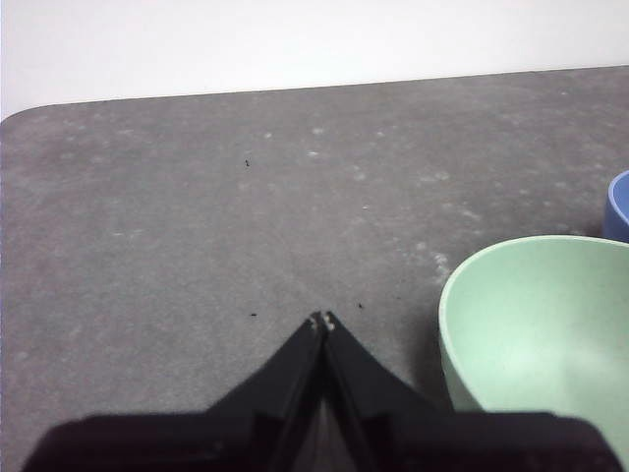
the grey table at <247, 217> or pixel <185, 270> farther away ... The grey table at <247, 217>
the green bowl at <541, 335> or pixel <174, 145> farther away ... Pixel <174, 145>
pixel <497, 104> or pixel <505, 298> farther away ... Pixel <497, 104>
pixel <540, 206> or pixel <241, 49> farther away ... Pixel <241, 49>
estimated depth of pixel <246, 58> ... 730 mm
